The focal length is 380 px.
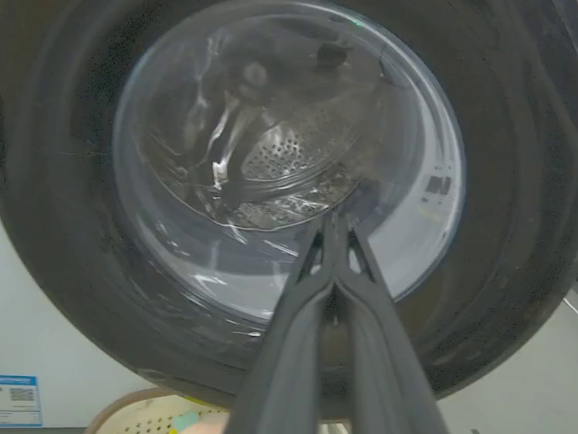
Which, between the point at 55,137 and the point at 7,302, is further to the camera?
the point at 7,302

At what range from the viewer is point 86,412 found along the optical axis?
546mm

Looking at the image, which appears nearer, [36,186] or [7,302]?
[36,186]

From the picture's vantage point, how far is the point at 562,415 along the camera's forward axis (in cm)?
83.5

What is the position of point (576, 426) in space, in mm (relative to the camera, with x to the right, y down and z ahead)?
(682, 507, 811)

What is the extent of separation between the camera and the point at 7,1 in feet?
0.873

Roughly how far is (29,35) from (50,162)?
0.319 ft

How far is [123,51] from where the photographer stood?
0.310 metres

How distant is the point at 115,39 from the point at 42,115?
8.1 cm

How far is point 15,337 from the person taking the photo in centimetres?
46.2

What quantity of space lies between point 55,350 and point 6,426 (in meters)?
0.171

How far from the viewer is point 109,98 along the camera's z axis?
332 mm

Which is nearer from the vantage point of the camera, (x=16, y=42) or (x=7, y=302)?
(x=16, y=42)

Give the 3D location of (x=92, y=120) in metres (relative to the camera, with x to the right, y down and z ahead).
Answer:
(-0.163, -0.080, 0.335)

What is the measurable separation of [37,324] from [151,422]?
0.186 meters

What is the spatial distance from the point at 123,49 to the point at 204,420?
0.427 m

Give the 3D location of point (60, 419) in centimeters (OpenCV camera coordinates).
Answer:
(-30.4, 27.1, 54.7)

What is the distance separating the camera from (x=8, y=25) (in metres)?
0.273

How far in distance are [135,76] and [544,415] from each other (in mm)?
1068

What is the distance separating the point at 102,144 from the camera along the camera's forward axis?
348 millimetres

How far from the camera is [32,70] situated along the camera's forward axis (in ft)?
0.961
